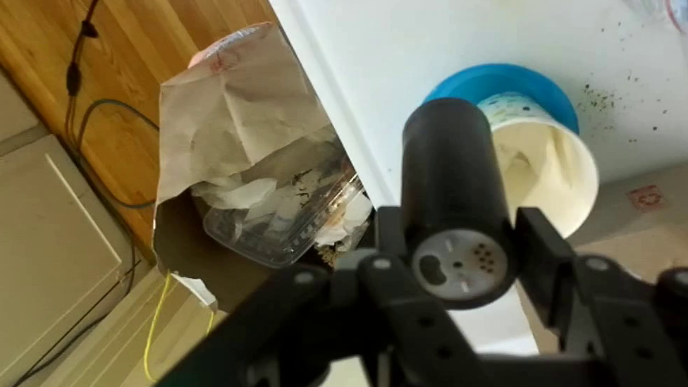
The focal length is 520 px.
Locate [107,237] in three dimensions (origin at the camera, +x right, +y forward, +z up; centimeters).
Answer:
(-77.8, 173.8, -14.6)

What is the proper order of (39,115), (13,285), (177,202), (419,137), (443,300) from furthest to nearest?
(39,115) > (13,285) > (177,202) > (419,137) > (443,300)

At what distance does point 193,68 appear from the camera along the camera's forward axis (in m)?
0.85

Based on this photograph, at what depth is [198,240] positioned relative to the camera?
2.262 ft

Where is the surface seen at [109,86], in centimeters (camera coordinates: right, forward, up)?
(-70.3, 158.0, 32.3)

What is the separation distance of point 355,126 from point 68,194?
1.50 metres

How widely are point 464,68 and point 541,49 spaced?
0.190ft

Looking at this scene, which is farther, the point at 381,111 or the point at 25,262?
the point at 25,262

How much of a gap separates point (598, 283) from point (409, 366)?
0.184 feet

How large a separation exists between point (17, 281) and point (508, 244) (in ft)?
5.16

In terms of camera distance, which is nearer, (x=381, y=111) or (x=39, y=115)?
(x=381, y=111)

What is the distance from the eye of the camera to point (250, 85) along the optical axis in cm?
70.3

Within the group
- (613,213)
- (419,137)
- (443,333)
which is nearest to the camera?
(443,333)

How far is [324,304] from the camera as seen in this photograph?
11.7cm

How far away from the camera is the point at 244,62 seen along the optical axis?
79.3 cm

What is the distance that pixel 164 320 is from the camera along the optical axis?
5.589 feet

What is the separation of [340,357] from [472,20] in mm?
323

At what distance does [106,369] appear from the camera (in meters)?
1.45

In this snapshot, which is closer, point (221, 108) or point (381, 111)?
point (381, 111)

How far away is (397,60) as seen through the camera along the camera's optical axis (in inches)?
15.95

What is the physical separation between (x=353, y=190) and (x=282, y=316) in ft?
2.07

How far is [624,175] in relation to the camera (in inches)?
16.19

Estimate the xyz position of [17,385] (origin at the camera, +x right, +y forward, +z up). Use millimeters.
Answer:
(-817, 1335, -480)
